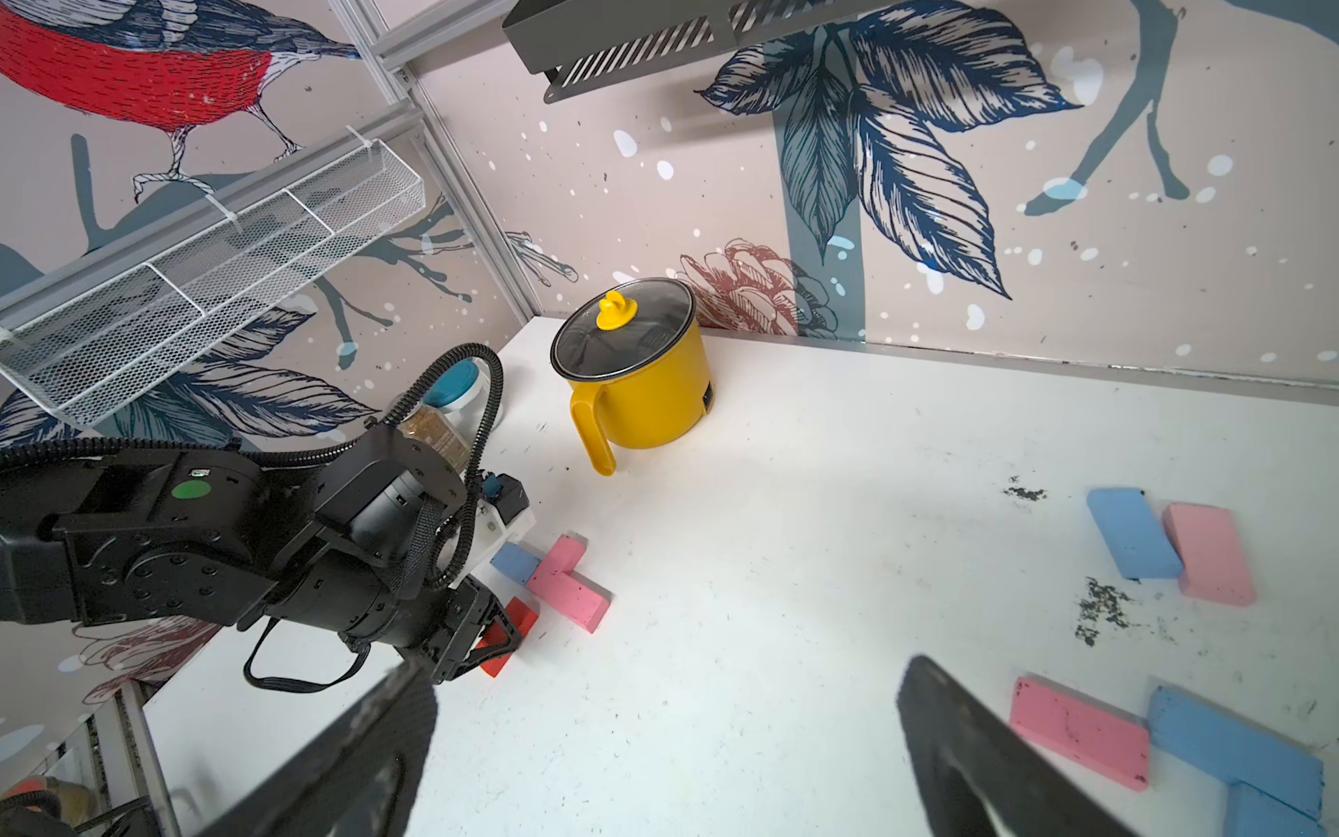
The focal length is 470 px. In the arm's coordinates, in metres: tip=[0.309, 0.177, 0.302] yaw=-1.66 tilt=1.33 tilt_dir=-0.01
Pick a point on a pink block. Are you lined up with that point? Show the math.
Pink block: pixel (1057, 722)
Where the gripper would land if lowered straight down: below the image
Offset right in the image ≈ 0.156 m
Offset up in the image ≈ 0.061 m
Image right, in the arm's axes = (cos(yaw), sin(yaw)) = (cos(-1.66), sin(-1.66)) = (-0.089, -0.996)
Image up, in the arm's axes = (-sin(yaw), cos(yaw)) = (0.996, -0.089)
Move = offset right × image right + offset up × image up = 0.156 × (-0.089, -0.996) + 0.061 × (0.996, -0.089) = (0.047, -0.161) m
Target = tip + move = (0.309, 0.177) + (0.047, -0.161) = (0.356, 0.016) m
Length of the move = √(0.047² + (-0.161)²) = 0.168 m
Lined up (within 0.02 m)? 0.168 ≥ 0.02, so no
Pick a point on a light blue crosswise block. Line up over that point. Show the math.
Light blue crosswise block: pixel (513, 562)
Where the gripper would land if lowered straight down: below the image
Offset right in the image ≈ -0.255 m
Offset up in the image ≈ 0.236 m
Image right, in the arm's axes = (cos(yaw), sin(yaw)) = (cos(-1.66), sin(-1.66)) = (-0.089, -0.996)
Image up, in the arm's axes = (-sin(yaw), cos(yaw)) = (0.996, -0.089)
Move = offset right × image right + offset up × image up = -0.255 × (-0.089, -0.996) + 0.236 × (0.996, -0.089) = (0.258, 0.233) m
Target = tip + move = (0.309, 0.177) + (0.258, 0.233) = (0.567, 0.410) m
Length of the move = √(0.258² + 0.233²) = 0.348 m
Lined up before the move (within 0.02 m)? 0.348 ≥ 0.02, so no
